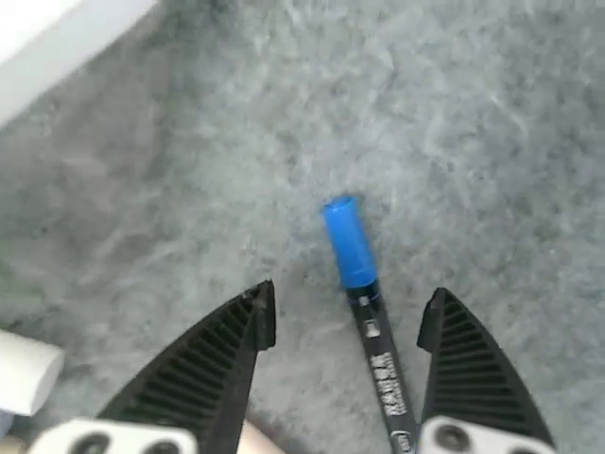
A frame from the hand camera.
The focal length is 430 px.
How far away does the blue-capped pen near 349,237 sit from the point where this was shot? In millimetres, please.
about 127 millimetres
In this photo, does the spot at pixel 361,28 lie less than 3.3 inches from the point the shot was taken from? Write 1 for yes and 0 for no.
0
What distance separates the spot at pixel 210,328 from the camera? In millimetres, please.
about 109 millimetres
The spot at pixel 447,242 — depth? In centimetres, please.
about 14 centimetres
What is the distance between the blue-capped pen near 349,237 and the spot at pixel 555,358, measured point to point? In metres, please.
about 0.09 metres
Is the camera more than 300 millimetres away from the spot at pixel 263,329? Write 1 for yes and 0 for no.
0
